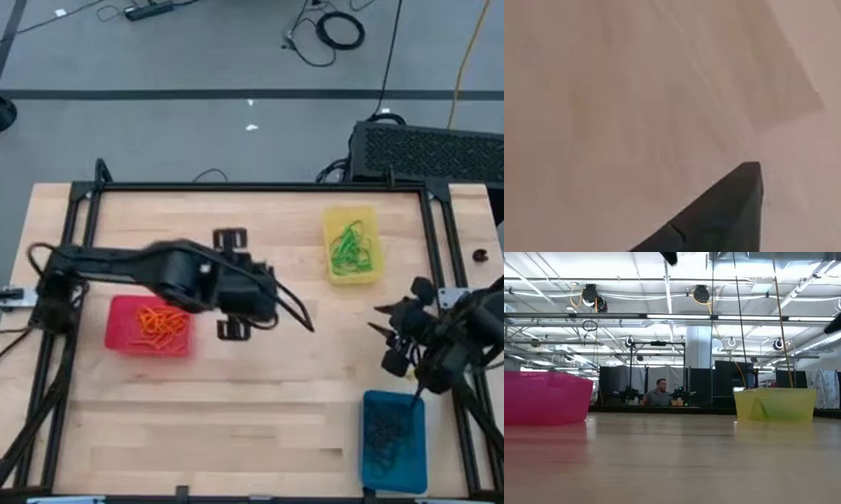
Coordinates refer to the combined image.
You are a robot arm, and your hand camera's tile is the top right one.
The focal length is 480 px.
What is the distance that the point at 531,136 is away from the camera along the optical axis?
281 millimetres

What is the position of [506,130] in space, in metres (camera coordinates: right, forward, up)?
(-0.085, 0.283, -0.002)

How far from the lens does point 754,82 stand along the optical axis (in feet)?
0.972

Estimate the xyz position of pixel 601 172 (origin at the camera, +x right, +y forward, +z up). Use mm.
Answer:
(-35, 270, -24)

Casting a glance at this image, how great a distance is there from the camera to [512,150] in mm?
278

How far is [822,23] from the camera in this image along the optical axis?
0.320m

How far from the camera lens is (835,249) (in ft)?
0.796

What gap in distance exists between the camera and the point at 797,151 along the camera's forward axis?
271 millimetres

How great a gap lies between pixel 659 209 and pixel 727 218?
18.4cm

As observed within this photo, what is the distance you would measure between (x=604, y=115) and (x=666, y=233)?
218 mm

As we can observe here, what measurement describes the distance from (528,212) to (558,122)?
0.052m

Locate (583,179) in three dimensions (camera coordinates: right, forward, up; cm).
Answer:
(-4.4, 26.8, -2.8)

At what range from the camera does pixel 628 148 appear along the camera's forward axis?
27.6 cm

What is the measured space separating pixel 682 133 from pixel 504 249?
102 mm

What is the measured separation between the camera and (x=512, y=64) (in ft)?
1.001

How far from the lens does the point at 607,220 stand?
25.7 centimetres

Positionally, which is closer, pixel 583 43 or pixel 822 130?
pixel 822 130

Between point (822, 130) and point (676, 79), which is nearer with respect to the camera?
point (822, 130)

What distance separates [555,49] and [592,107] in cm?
4.8

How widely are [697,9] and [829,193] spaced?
152 millimetres
